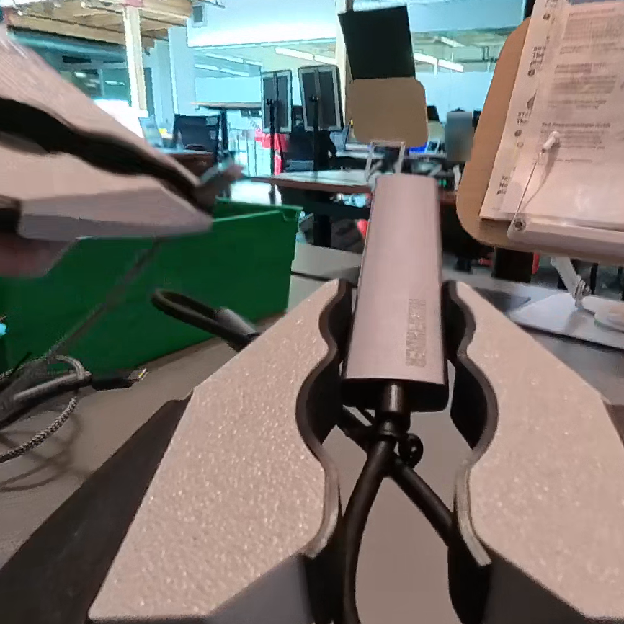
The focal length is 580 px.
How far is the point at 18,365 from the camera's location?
38.0 centimetres

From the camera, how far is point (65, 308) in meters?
0.395

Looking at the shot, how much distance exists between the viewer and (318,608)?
0.076 meters

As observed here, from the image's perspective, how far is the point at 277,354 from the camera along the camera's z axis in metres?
0.105

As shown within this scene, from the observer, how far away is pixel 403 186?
0.603 ft

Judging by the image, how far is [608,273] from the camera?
11.144 feet

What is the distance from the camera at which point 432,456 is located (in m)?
0.320

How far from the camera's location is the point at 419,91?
202.3 centimetres
